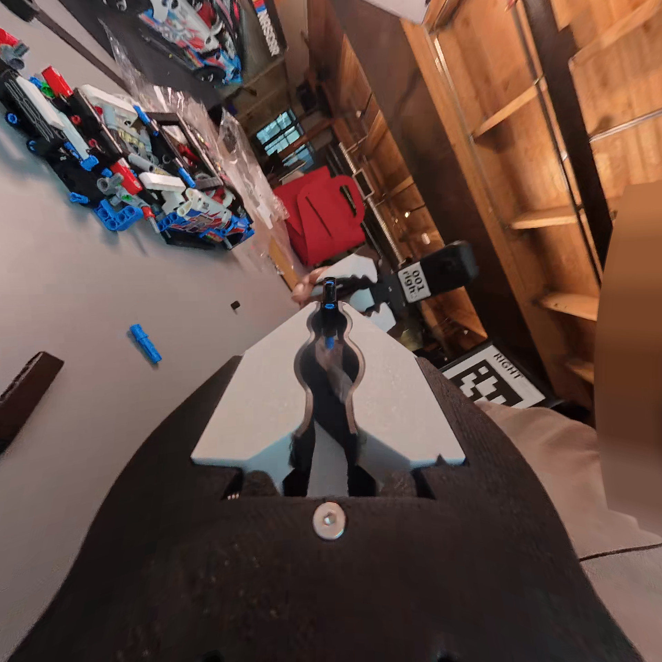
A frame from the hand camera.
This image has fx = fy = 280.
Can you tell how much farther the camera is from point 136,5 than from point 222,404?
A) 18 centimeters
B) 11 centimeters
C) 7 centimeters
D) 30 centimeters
D)
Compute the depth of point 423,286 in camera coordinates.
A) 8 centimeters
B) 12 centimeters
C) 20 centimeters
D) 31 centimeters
D)
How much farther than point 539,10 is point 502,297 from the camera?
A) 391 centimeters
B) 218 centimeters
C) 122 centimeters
B)
